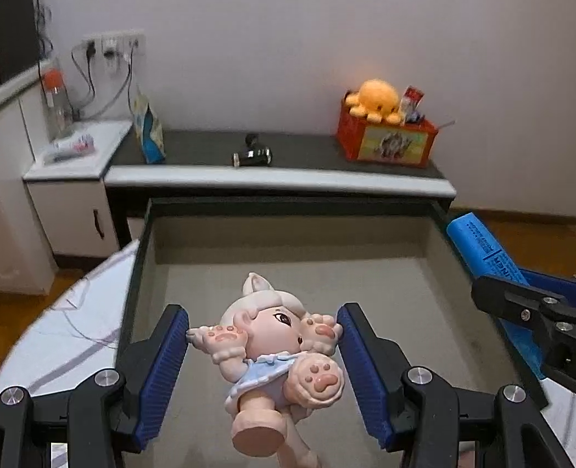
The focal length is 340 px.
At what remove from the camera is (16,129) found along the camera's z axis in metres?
0.759

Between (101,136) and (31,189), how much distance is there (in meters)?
0.313

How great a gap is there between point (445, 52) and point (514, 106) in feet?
1.668

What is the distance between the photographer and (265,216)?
0.300 meters

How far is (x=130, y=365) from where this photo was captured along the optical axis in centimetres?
7.7

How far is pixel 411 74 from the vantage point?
1.162m

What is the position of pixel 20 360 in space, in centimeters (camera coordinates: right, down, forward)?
(-20.9, 10.4, 19.2)

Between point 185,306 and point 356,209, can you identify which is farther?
point 356,209

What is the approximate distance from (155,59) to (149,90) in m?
0.124

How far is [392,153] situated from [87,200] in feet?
3.404

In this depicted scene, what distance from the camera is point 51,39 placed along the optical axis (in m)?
0.864

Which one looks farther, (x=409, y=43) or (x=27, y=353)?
(x=409, y=43)

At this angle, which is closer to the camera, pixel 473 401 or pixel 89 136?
pixel 473 401

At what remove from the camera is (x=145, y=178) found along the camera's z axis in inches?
36.45

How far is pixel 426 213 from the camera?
1.083 ft

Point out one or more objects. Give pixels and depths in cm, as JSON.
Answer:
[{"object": "long low cabinet", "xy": [283, 172], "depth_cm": 102.9}, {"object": "grey box", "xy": [377, 263], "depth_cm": 32.7}, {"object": "little pink doll", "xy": [276, 362], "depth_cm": 9.2}, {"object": "orange crate", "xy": [386, 140], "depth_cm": 110.3}, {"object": "bed", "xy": [59, 346], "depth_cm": 21.1}]

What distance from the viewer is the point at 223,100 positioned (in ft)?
3.783

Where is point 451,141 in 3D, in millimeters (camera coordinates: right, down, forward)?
(751, -413, 1378)
